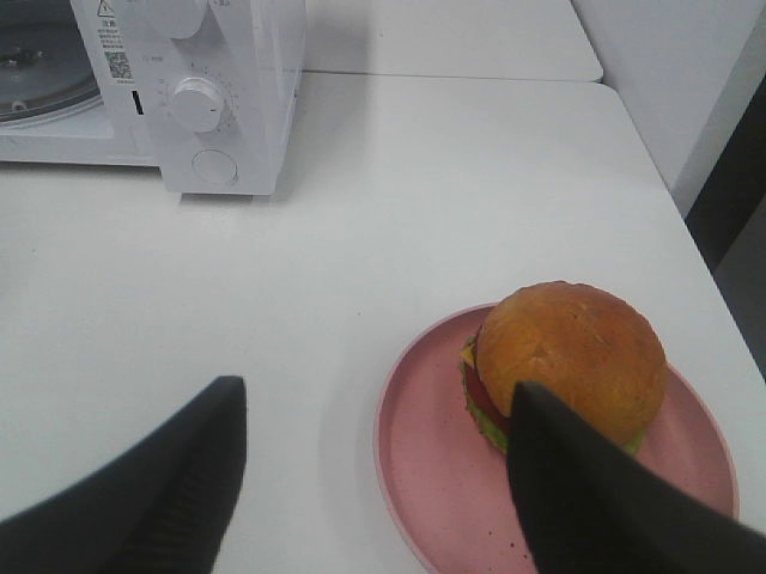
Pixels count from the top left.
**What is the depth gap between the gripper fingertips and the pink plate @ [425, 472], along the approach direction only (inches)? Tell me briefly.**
The along-axis distance from the fingertips to the pink plate @ [425, 472] works out to 6.8 inches.

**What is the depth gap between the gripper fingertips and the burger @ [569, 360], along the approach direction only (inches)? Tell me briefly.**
The along-axis distance from the fingertips to the burger @ [569, 360] works out to 6.0 inches.

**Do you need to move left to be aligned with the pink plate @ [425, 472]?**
No.

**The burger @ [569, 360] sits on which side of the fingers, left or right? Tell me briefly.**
Relative to the end effector, the burger @ [569, 360] falls on the right.

